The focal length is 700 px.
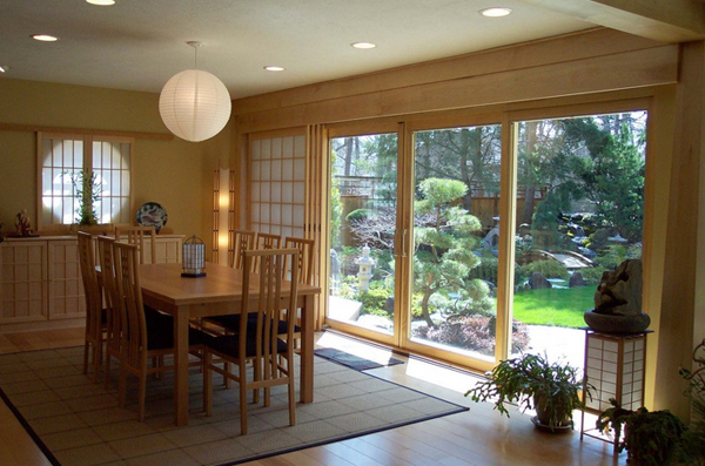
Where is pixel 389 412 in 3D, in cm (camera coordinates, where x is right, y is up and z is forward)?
(23, -109, 425)

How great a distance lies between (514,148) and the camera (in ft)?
16.1

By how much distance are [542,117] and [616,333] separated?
5.32 ft

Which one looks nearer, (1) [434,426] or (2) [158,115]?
(1) [434,426]

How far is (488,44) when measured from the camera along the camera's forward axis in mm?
4730

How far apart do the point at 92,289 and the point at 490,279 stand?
112 inches

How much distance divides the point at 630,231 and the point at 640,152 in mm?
482

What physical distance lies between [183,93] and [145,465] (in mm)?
2367

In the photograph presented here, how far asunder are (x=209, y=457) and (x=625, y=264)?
7.97 feet

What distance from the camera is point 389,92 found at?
19.0ft

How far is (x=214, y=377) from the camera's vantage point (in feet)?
16.3

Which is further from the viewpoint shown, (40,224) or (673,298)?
(40,224)

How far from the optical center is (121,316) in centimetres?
433

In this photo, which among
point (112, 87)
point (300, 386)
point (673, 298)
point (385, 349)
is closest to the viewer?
point (673, 298)

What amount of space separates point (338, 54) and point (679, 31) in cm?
247

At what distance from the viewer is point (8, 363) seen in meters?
5.25

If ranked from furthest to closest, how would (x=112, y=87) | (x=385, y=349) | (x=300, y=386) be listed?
(x=112, y=87), (x=385, y=349), (x=300, y=386)

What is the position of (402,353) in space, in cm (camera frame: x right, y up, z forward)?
(41, -100, 575)

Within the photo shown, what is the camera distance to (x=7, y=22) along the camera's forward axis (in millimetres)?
4484

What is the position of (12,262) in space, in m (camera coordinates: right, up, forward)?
(-3.13, -0.27, 6.41)

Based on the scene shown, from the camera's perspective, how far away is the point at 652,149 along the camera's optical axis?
4055 mm

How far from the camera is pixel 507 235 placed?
4930 mm

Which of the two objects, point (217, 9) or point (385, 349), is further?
point (385, 349)
